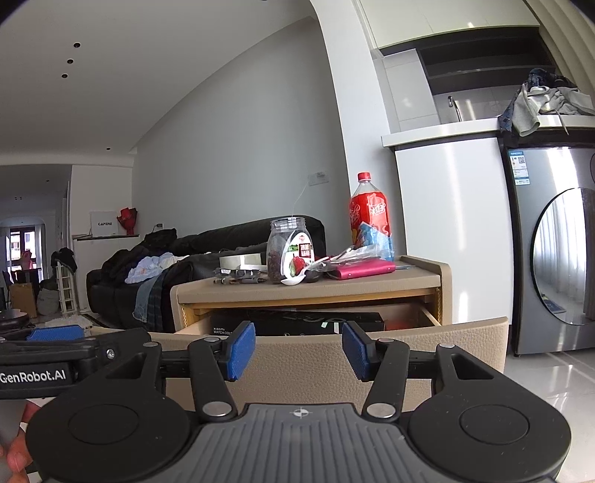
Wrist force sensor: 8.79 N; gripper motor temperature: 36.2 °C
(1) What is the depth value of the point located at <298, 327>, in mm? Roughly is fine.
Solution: 416 mm
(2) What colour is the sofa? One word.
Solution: Black
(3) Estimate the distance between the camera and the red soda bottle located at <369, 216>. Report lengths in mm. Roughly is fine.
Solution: 573 mm
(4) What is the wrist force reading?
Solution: 8.79 N
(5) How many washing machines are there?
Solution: There is one washing machine.
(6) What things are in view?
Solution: Sofa, clothes, jar, soda bottle, drawer, washing machine
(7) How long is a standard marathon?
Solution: A standard marathon is about 42.2 kilometres long.
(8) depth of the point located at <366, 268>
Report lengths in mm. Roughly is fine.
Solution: 432 mm
